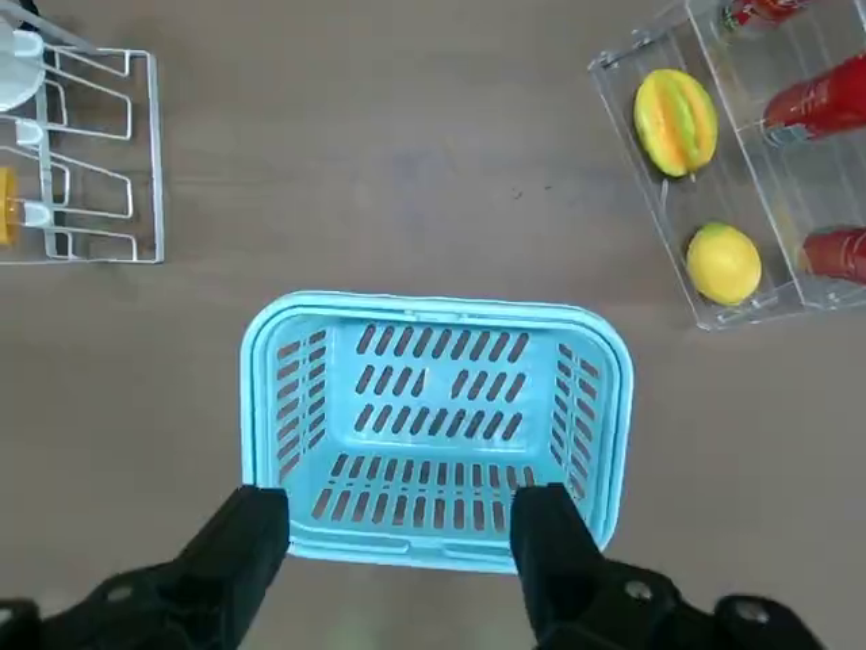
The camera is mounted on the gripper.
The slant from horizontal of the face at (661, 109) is 23°.
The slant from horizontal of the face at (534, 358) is 5°.
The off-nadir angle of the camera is 9°.
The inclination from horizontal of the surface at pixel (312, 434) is 86°.
